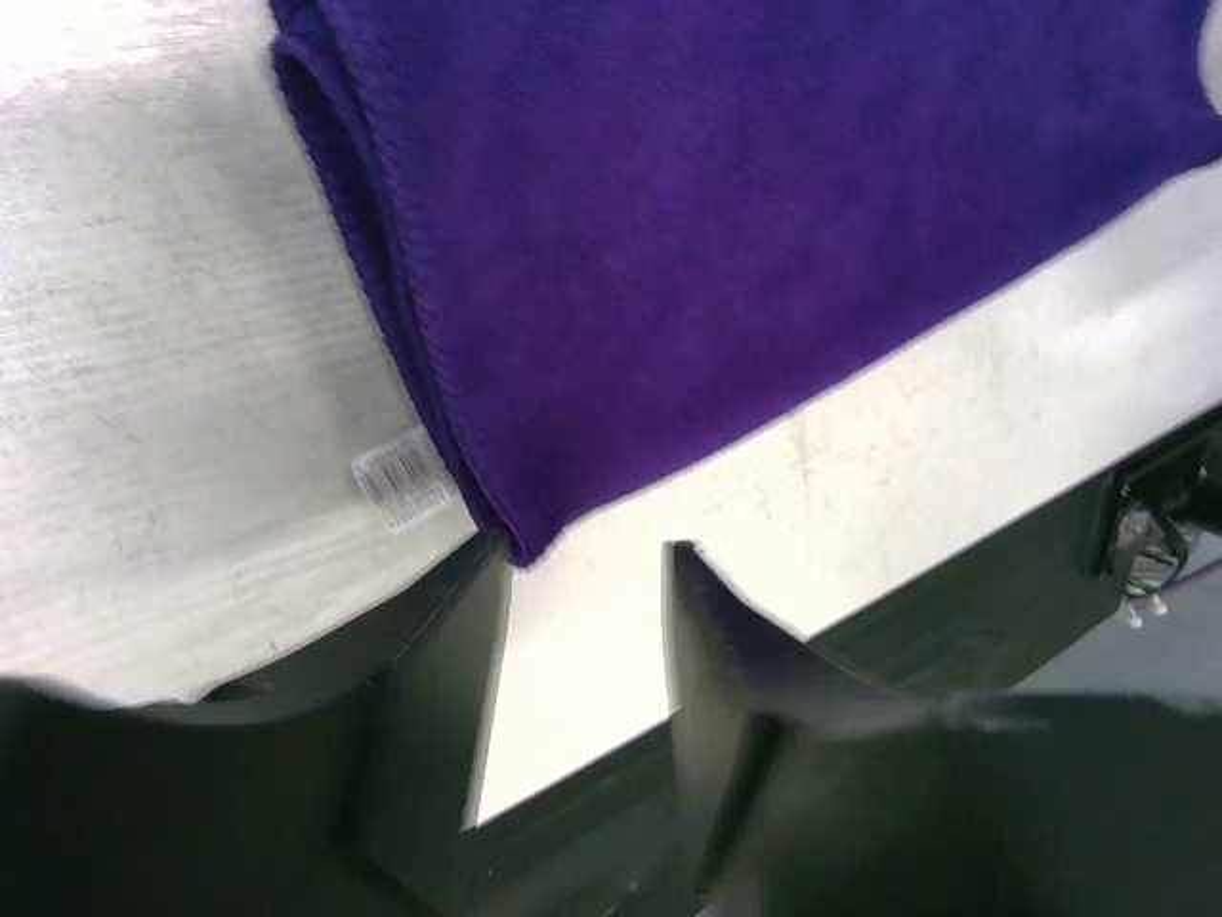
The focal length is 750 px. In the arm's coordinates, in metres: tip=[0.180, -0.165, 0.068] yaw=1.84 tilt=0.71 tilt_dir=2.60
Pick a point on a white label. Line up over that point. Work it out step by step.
White label: pixel (401, 476)
Where the gripper would land: (489, 471)
Gap right in the image ~ -0.018 m
Gap up in the image ~ -0.002 m
Image right, in the arm's axes = (cos(yaw), sin(yaw)) = (cos(1.84), sin(1.84)) = (-0.266, 0.964)
Image up, in the arm's axes = (-sin(yaw), cos(yaw)) = (-0.964, -0.266)
Move = gap right * image right + gap up * image up = -0.018 * (-0.266, 0.964) + (-0.002) * (-0.964, -0.266) = (0.007, -0.017) m
Goal = tip + move = (0.180, -0.165) + (0.007, -0.017) = (0.187, -0.182) m
Length of the move = sqrt(0.007**2 + (-0.017)**2) = 0.018 m
Lined up before moving (within 0.02 m)? 0.018 < 0.02, so yes
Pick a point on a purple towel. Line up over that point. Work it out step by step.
Purple towel: pixel (638, 220)
Where the gripper would land: (489, 471)
Gap right in the image ~ 0.044 m
Gap up in the image ~ 0.056 m
Image right, in the arm's axes = (cos(yaw), sin(yaw)) = (cos(1.84), sin(1.84)) = (-0.266, 0.964)
Image up, in the arm's axes = (-sin(yaw), cos(yaw)) = (-0.964, -0.266)
Move = gap right * image right + gap up * image up = 0.044 * (-0.266, 0.964) + 0.056 * (-0.964, -0.266) = (-0.066, 0.028) m
Goal = tip + move = (0.180, -0.165) + (-0.066, 0.028) = (0.114, -0.137) m
Length of the move = sqrt((-0.066)**2 + 0.028**2) = 0.072 m
Lined up before moving (within 0.02 m)? 0.072 >= 0.02, so no
